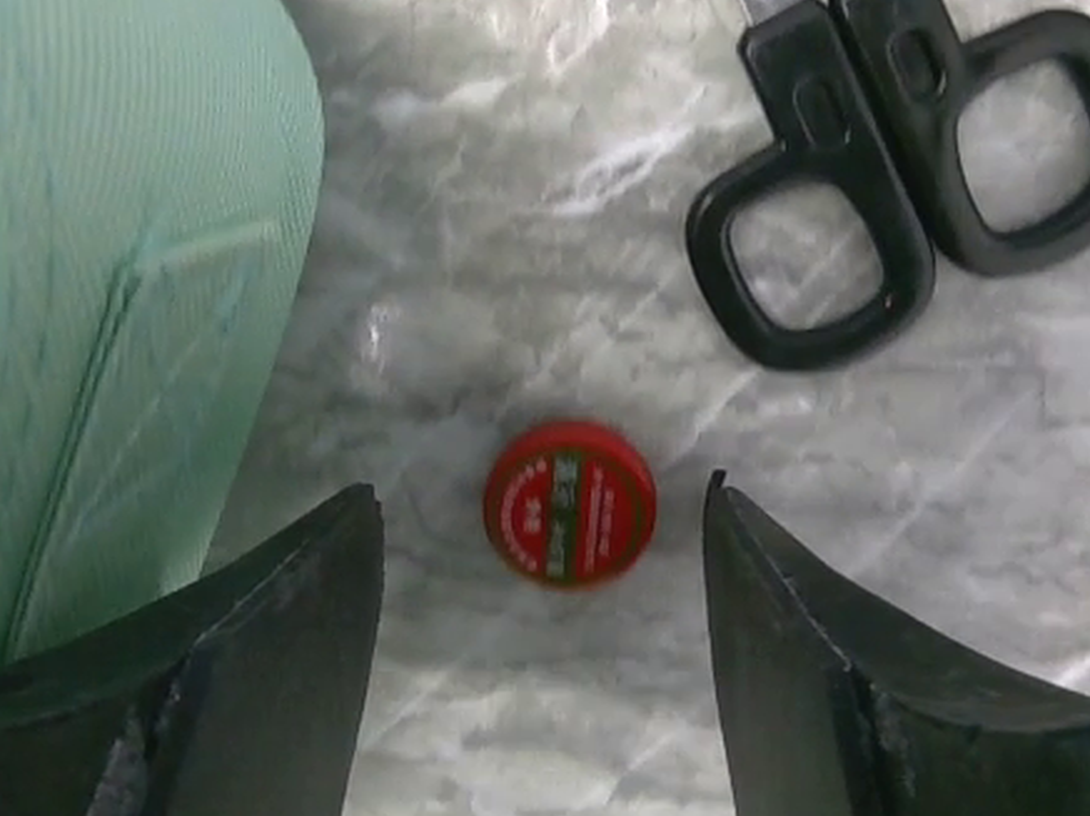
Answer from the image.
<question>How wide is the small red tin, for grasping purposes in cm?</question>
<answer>2.5</answer>
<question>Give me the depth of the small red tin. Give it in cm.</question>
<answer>14.5</answer>
